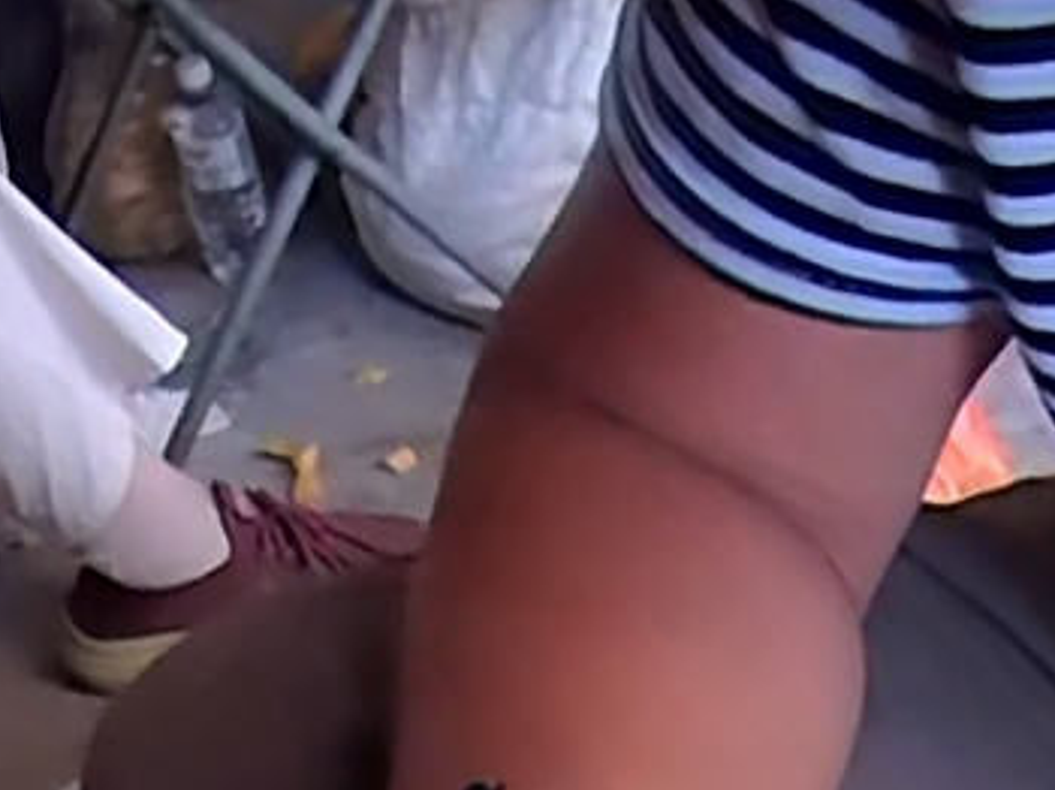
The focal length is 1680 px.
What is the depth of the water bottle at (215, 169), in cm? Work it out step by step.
Edges: (186, 53), (241, 268)
Actual size ≈ 19.9 cm
Apparent size = sqrt((241 - 186)^2 + (268 - 53)^2) = 222 px
Depth = focal length * actual size / apparent size = 1680 * 19.9 / 222 = 150.6 cm
